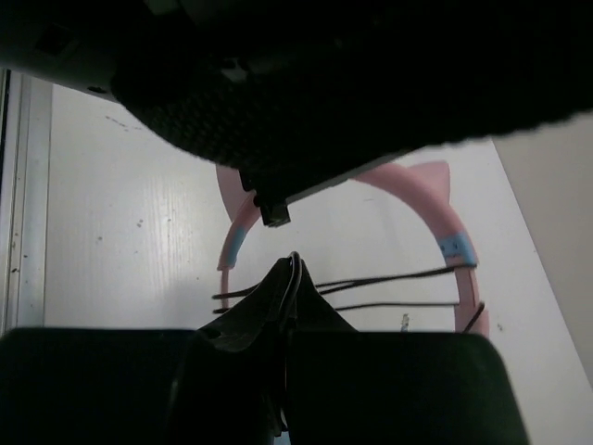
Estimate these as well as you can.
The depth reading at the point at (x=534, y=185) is 62 centimetres.
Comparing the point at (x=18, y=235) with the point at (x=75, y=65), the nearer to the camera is the point at (x=75, y=65).
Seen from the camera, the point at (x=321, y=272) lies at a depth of 45 centimetres.
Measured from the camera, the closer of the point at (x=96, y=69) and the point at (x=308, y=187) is the point at (x=96, y=69).
